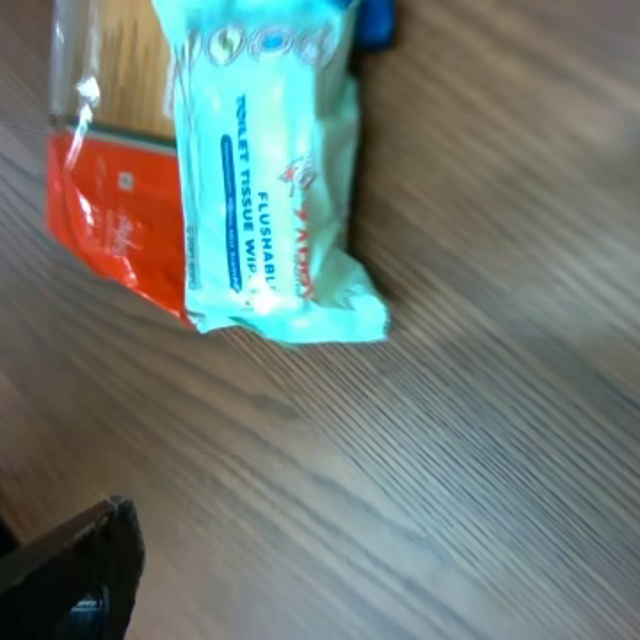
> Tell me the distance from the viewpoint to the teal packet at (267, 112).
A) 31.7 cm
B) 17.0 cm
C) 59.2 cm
B
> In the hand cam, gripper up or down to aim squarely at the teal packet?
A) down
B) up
B
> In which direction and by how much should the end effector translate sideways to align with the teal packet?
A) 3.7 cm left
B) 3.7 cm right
A
